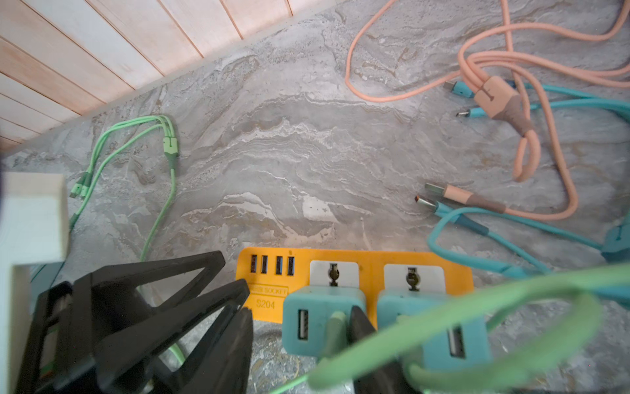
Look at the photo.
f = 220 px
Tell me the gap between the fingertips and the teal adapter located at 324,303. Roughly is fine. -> 1 centimeter
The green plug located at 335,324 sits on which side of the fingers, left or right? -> right
